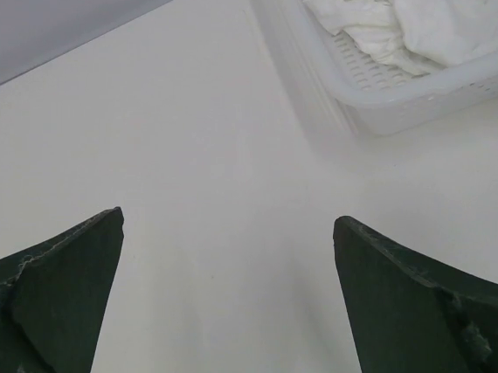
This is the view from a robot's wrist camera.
What's the camera depth reading for the white basket at (x=390, y=100)? 276 millimetres
gripper pushed 670 millimetres where it points... still short of the white cloth at (x=469, y=12)? no
Does the white basket at (x=390, y=100) lie on the left-hand or right-hand side of the gripper? right
